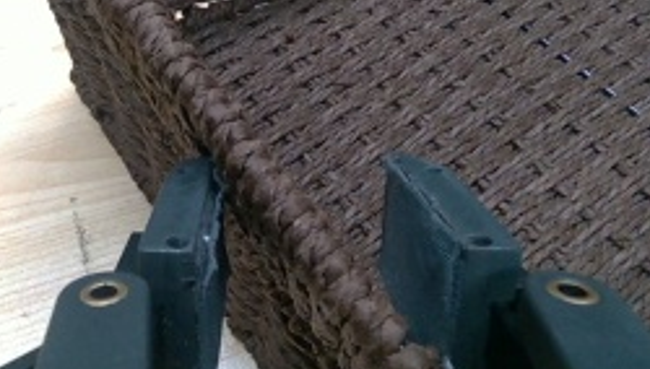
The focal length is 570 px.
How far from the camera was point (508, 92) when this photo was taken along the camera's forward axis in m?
0.243

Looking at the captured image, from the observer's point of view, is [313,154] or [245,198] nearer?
[245,198]

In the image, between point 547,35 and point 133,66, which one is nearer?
point 133,66

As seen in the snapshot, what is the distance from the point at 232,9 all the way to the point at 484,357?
199 millimetres

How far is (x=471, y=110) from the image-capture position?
235 mm

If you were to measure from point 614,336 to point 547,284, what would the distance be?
11 mm

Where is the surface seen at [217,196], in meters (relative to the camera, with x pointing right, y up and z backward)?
(-0.018, -0.002, -0.091)

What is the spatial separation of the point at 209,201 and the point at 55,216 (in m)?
0.144

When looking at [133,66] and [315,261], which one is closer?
[315,261]

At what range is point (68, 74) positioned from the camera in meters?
0.236

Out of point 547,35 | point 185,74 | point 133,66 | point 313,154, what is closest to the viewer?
point 185,74

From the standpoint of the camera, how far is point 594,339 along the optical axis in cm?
6.6

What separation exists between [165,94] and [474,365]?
0.069 metres

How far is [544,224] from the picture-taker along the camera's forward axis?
0.701 ft

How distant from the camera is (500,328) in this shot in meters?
0.078

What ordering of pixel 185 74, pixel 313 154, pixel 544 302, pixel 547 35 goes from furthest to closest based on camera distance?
1. pixel 547 35
2. pixel 313 154
3. pixel 185 74
4. pixel 544 302

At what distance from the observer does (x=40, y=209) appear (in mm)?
204

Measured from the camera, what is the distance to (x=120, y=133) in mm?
189

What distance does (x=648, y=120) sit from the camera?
0.245 meters

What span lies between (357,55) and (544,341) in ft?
0.620

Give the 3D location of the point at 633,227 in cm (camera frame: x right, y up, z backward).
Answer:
(10.9, -1.5, -21.8)

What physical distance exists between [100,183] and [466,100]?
151mm

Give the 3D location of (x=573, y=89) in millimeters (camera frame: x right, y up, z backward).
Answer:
(101, 40, -248)
